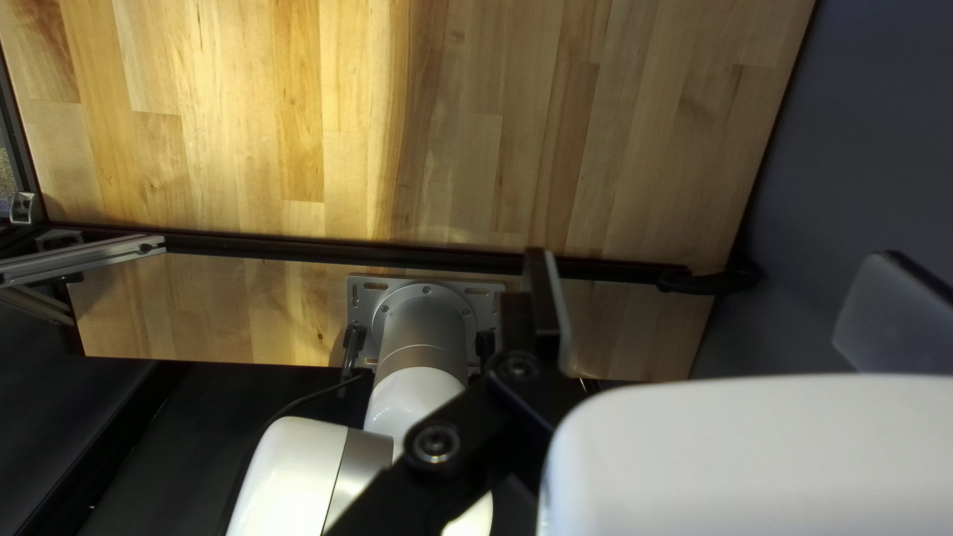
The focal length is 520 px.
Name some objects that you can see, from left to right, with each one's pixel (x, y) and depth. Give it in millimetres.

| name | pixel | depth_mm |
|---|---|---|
| silver aluminum extrusion bar | [21, 270] | 475 |
| black metal rail | [64, 509] | 731 |
| black metal rail | [183, 241] | 567 |

